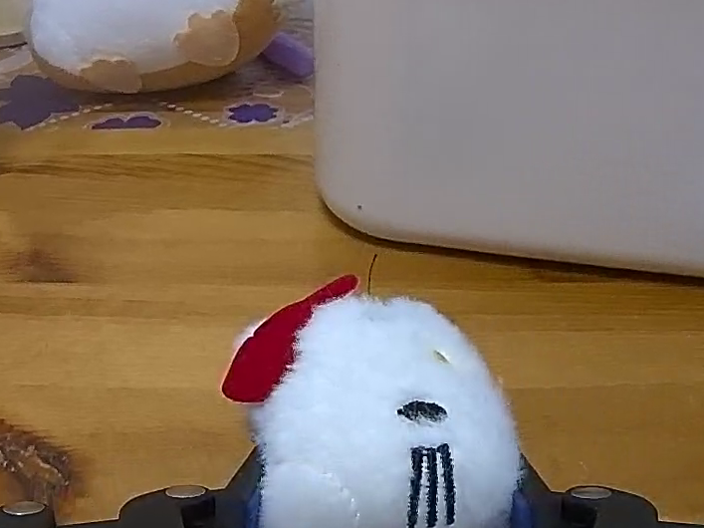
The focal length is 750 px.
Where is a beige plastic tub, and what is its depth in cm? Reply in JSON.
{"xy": [549, 72], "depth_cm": 20.8}
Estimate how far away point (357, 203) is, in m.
0.251
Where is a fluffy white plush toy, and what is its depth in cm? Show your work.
Pixel: (382, 422)
Endpoints: (251, 428), (521, 462)
Span in the image = √((521 − 251)² + (462 − 428)²) = 272 px
Actual span ≈ 4.8 cm
Distance from the camera = focal length × actual span / span in the image = 750 × 4.8 / 272 = 13.2 cm
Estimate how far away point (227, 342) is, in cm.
21.3
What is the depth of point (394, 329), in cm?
14.2
